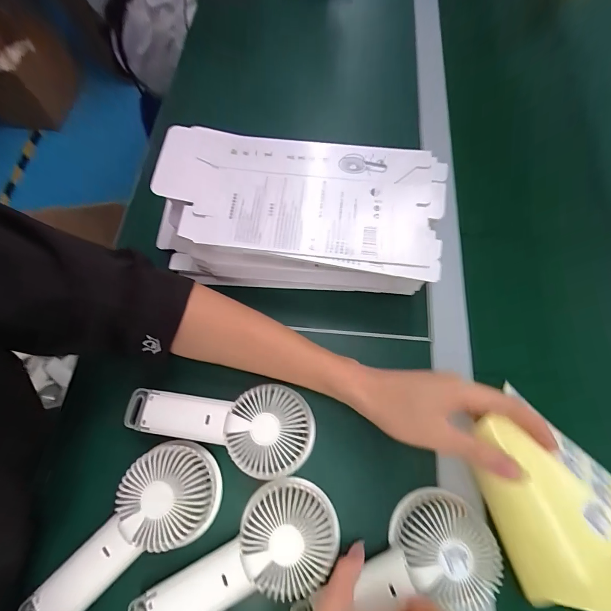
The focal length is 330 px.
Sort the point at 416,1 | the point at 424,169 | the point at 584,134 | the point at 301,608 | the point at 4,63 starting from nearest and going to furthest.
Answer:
the point at 301,608 → the point at 424,169 → the point at 584,134 → the point at 416,1 → the point at 4,63

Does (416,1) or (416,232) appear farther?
(416,1)

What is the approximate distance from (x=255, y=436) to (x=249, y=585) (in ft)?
0.378

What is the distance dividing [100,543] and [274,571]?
152mm

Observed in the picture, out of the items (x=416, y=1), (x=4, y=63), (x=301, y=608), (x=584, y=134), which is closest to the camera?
(x=301, y=608)

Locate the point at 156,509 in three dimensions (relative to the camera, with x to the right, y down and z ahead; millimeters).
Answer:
(-128, 176, 285)

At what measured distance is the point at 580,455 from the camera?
283mm

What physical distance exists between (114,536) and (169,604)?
0.072m

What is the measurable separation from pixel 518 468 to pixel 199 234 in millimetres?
336

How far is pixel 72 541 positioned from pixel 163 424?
126 mm

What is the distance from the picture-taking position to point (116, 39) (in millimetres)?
770

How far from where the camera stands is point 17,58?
1.348 m

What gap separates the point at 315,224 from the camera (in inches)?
13.27

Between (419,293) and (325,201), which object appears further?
(419,293)

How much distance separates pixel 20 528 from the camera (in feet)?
0.865

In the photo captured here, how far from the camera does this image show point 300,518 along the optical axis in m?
0.289

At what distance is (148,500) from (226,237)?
249mm

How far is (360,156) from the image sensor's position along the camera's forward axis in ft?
1.201

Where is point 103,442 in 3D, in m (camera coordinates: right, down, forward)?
(-0.202, 0.137, 0.331)

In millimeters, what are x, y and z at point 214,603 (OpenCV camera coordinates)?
(-76, 247, 274)

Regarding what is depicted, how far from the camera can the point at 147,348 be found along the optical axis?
0.328m

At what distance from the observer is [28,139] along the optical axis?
4.822ft

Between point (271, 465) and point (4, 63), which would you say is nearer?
point (271, 465)
